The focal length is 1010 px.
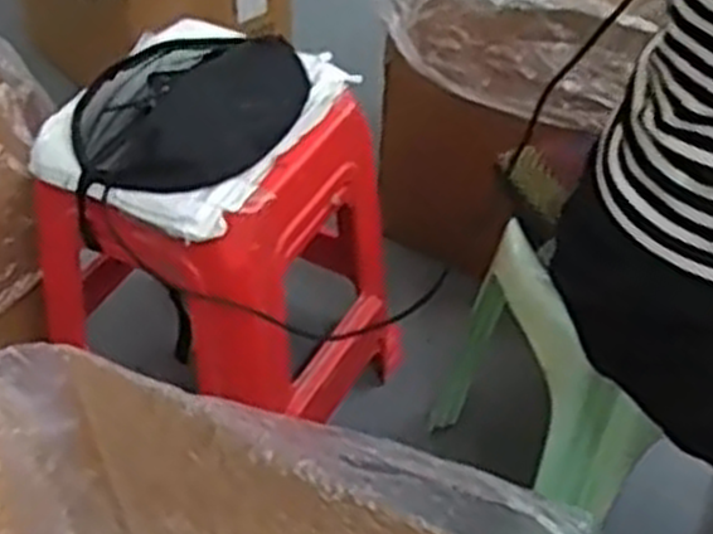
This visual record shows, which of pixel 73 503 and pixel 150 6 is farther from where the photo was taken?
pixel 150 6

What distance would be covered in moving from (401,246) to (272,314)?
1.500 feet

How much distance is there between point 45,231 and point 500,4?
1.954ft

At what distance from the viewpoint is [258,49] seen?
110.8cm

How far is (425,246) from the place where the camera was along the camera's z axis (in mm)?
1479

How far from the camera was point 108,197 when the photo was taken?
991 millimetres

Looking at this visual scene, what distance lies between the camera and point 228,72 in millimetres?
1059

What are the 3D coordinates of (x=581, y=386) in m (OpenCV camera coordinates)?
(0.209, 0.112, 0.969)

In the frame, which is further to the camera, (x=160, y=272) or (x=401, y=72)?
(x=401, y=72)

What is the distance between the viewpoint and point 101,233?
1.053 m

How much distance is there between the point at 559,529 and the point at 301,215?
450 millimetres

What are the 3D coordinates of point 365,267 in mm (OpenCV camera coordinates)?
(10, 1, 1274)

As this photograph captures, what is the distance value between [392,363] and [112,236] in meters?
0.518

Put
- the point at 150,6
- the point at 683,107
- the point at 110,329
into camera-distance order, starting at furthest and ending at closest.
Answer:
1. the point at 150,6
2. the point at 110,329
3. the point at 683,107

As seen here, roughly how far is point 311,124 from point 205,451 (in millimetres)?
400

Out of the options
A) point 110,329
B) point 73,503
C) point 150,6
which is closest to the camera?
point 73,503

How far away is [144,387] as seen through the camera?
0.827m

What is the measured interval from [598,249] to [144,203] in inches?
17.06

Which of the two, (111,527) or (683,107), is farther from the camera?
(111,527)

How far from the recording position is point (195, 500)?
0.838 m

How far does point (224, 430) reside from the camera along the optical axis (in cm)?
79.7

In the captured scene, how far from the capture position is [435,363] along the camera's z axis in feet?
4.613

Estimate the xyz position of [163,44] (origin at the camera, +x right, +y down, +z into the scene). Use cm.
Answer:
(-21.2, -24.3, 108.9)
